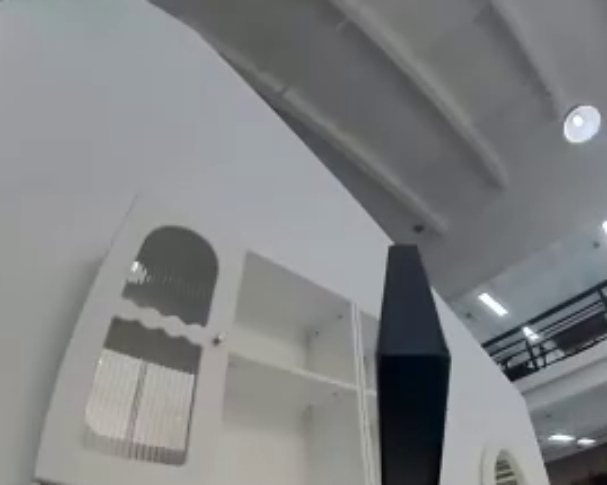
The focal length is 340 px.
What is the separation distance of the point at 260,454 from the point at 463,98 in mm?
4535

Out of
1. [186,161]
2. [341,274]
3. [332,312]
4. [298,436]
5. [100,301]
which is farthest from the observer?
[341,274]

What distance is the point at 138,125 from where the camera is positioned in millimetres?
1352

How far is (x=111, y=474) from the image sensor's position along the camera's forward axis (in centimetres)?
44.7

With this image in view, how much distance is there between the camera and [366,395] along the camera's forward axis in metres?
0.884

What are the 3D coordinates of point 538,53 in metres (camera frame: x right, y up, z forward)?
(2.592, 2.505, 3.416)

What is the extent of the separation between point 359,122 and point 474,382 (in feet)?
11.743

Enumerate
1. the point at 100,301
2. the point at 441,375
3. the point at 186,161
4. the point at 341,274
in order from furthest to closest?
1. the point at 341,274
2. the point at 186,161
3. the point at 100,301
4. the point at 441,375

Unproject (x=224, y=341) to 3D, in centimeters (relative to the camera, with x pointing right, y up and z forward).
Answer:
(-17.5, -20.4, 72.9)

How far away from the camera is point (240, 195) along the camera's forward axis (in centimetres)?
149.2

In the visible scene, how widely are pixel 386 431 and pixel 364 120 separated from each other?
15.270ft

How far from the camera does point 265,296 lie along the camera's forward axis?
1.078 metres

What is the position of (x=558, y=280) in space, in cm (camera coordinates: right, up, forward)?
(423.7, -45.8, 467.2)

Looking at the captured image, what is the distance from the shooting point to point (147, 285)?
28.96 inches

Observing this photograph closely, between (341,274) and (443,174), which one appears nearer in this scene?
(341,274)

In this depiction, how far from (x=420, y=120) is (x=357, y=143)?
864mm

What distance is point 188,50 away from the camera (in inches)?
79.74

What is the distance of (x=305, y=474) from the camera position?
86.1cm

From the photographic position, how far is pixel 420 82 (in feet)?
13.015

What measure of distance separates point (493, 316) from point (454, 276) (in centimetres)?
105.5

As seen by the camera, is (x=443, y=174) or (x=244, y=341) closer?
(x=244, y=341)

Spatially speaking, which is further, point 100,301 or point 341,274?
point 341,274

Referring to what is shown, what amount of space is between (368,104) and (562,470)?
7159 millimetres
